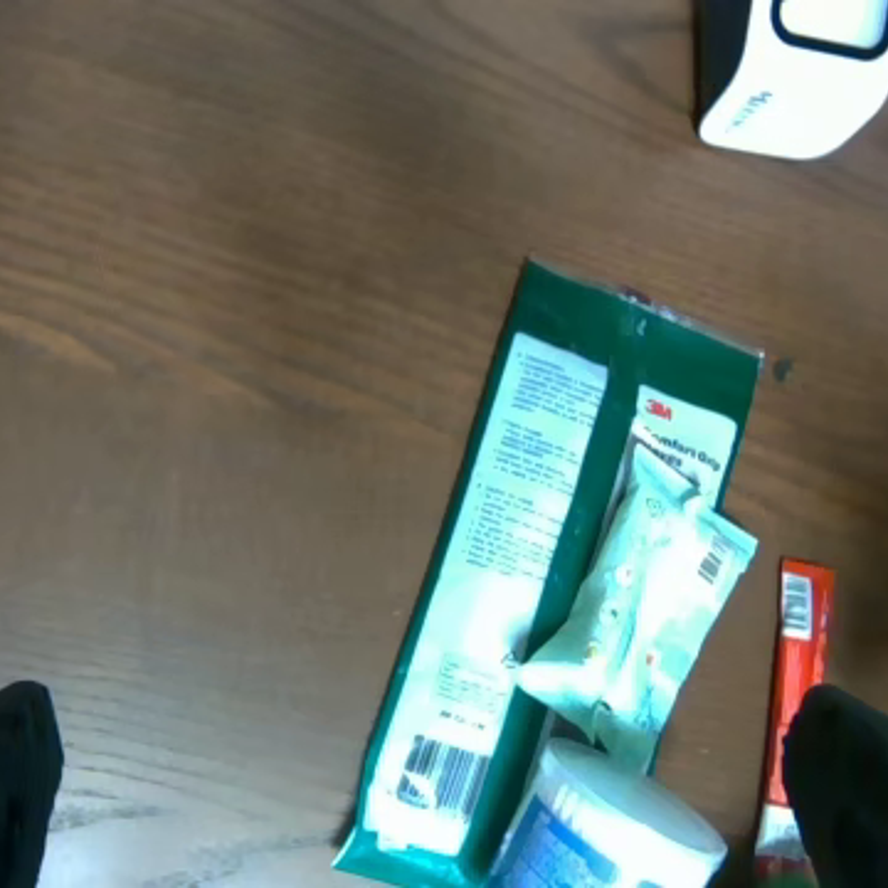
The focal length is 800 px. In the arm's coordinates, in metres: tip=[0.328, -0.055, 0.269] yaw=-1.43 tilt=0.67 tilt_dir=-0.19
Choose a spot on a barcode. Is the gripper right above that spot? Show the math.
Barcode: pixel (445, 768)
Where the gripper would land: (258, 620)
Gap right in the image ~ 0.085 m
Gap up in the image ~ -0.065 m
Image right, in the arm's axes = (cos(yaw), sin(yaw)) = (cos(-1.43), sin(-1.43)) = (0.140, -0.990)
Image up, in the arm's axes = (-sin(yaw), cos(yaw)) = (0.990, 0.140)
Move = gap right * image right + gap up * image up = 0.085 * (0.140, -0.990) + (-0.065) * (0.990, 0.140) = (-0.052, -0.093) m
New position = tip + move = (0.328, -0.055) + (-0.052, -0.093) = (0.276, -0.148) m
Distance to move = sqrt((-0.052)**2 + (-0.093)**2) = 0.107 m
Lined up (within 0.02 m)? 0.107 >= 0.02, so no
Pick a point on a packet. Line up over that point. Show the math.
Packet: pixel (610, 667)
Where the gripper would land: (258, 620)
Gap right in the image ~ 0.151 m
Gap up in the image ~ -0.018 m
Image right, in the arm's axes = (cos(yaw), sin(yaw)) = (cos(-1.43), sin(-1.43)) = (0.140, -0.990)
Image up, in the arm's axes = (-sin(yaw), cos(yaw)) = (0.990, 0.140)
Move = gap right * image right + gap up * image up = 0.151 * (0.140, -0.990) + (-0.018) * (0.990, 0.140) = (0.003, -0.152) m
New position = tip + move = (0.328, -0.055) + (0.003, -0.152) = (0.331, -0.207) m
Distance to move = sqrt(0.003**2 + (-0.152)**2) = 0.152 m
Lined up before the move (within 0.02 m)? 0.152 >= 0.02, so no
